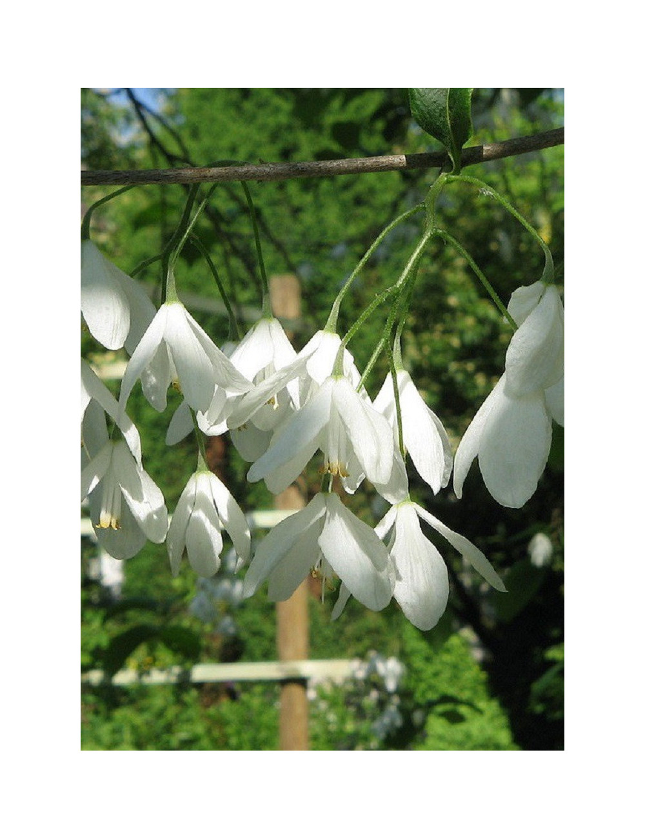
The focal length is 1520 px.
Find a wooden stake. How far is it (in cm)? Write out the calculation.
Position in the image: (299, 596)
Edge pixels: (286, 274), (296, 747)
Span in pixels = sqrt((296 - 286)^2 + (747 - 274)^2) = 473 px
Actual span: about 84.2 cm
Distance = focal length * actual span / span in pixels = 1520 * 84.2 / 473 = 270.6 cm
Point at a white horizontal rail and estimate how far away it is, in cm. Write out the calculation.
Position in the image: (231, 674)
Edge pixels: (80, 679), (357, 663)
Span in pixels = sqrt((357 - 80)^2 + (679 - 663)^2) = 277 px
Actual span: about 50.5 cm
Distance = focal length * actual span / span in pixels = 1520 * 50.5 / 277 = 277.1 cm
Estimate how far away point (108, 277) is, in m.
1.195
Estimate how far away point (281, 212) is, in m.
3.181
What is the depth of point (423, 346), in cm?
298.8
